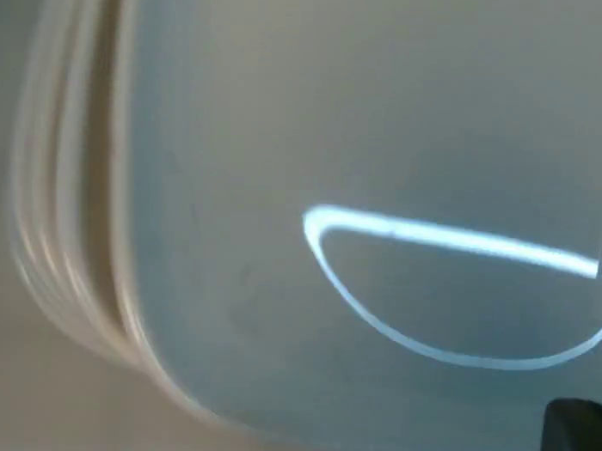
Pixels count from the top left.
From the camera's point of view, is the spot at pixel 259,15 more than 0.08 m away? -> yes
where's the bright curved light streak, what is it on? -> on the smooth grey surface
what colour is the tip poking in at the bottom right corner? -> black
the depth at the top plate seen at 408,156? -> From the viewpoint of this photo, the top plate seen at 408,156 is 0.213 m away.
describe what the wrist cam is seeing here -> A close, blurry view of a smooth grey surface with a rounded corner, with several layered rims along its left side like a stack of plates. A bright curved reflection shows on the surface, and a dark tip pokes in at the bottom right.
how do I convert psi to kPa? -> Multiply the psi value by about 6.895 to get kPa.
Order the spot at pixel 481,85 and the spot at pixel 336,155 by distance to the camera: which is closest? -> Of the spot at pixel 481,85 and the spot at pixel 336,155, the shallower in depth is the spot at pixel 336,155.
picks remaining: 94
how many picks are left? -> 94 picks
